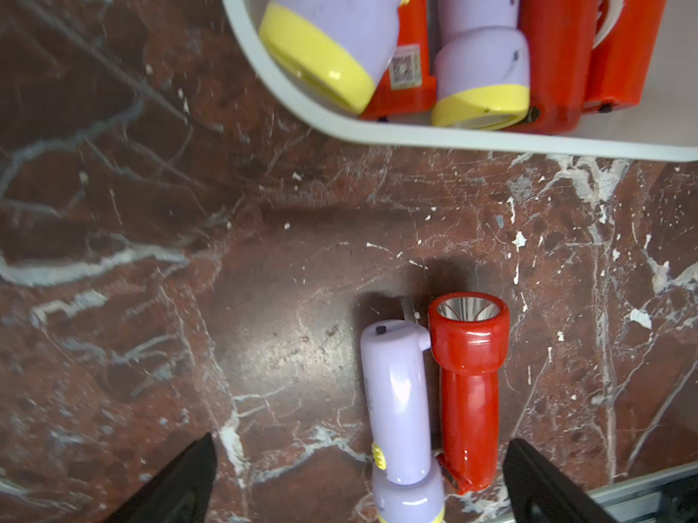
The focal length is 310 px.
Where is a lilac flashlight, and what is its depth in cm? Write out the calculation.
Location: (408, 490)
Edge pixels: (372, 433), (429, 427)
Apparent span = sqrt((429 - 372)**2 + (433 - 427)**2) = 57 px
Physical span ~ 3.5 cm
Distance from the camera = focal length * physical span / apparent span = 310 * 3.5 / 57 = 19.0 cm
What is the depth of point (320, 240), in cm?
18.2
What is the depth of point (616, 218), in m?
0.222
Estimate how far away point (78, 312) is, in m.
0.165
